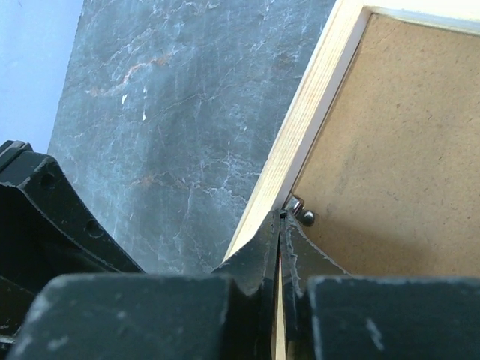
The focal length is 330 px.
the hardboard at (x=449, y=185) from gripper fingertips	7.1 cm
